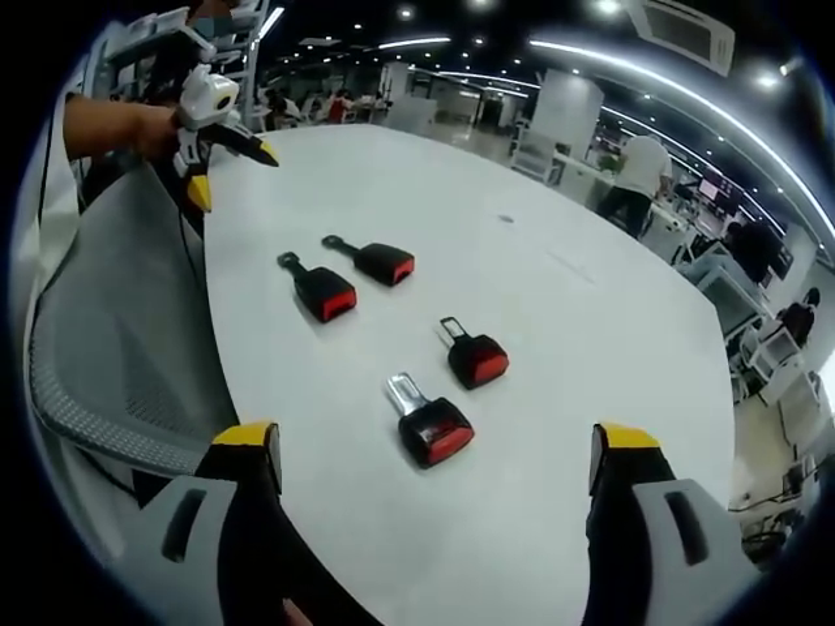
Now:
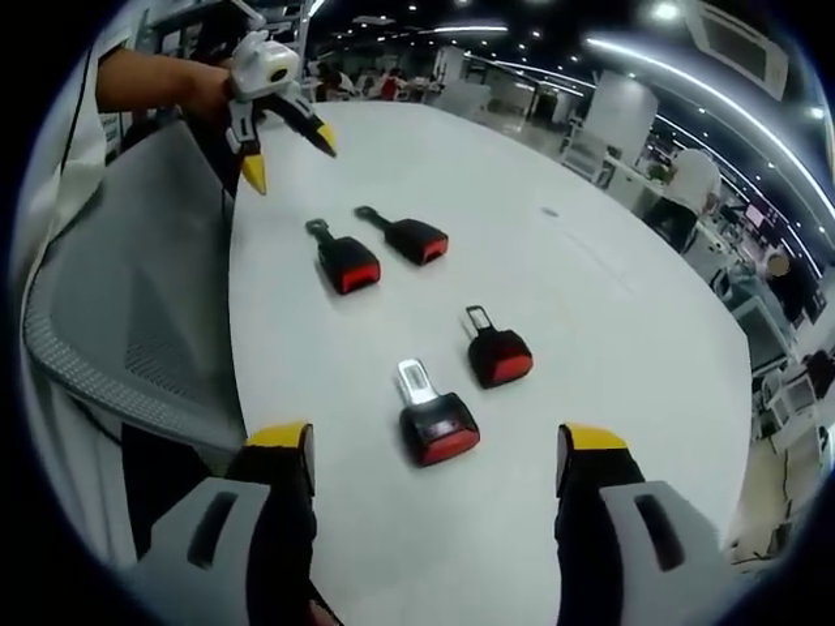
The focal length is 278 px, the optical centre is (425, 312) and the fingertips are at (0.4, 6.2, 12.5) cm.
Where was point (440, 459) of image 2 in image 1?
[441, 459]
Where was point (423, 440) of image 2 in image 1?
[424, 443]
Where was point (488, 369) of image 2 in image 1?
[469, 372]
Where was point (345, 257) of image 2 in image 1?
[321, 287]
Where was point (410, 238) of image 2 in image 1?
[378, 261]
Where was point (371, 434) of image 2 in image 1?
[374, 446]
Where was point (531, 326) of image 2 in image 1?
[504, 330]
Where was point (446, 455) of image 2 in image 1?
[446, 454]
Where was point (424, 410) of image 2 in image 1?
[419, 416]
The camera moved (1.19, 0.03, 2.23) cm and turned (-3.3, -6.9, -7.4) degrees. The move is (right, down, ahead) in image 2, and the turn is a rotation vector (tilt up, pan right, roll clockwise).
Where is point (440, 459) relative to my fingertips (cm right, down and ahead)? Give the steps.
In image 1: (441, 459)
Lens distortion: too large to triangulate
Depth by eye ≈ 18.8 cm
Right of the camera ≈ 1.1 cm
Down from the camera ≈ 11.1 cm
Offset = (right, down, depth) − fingertips = (1.1, 11.1, 18.8) − (0.4, 6.2, 12.5) = (0.7, 4.9, 6.3) cm
Between the fingers? no
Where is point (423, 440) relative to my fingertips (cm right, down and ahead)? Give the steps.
In image 1: (424, 443)
Lens distortion: too large to triangulate
Depth by eye ≈ 18.1 cm
Right of the camera ≈ -0.2 cm
Down from the camera ≈ 9.0 cm
Offset = (right, down, depth) − fingertips = (-0.2, 9.0, 18.1) − (0.4, 6.2, 12.5) = (-0.6, 2.8, 5.6) cm
Between the fingers? no
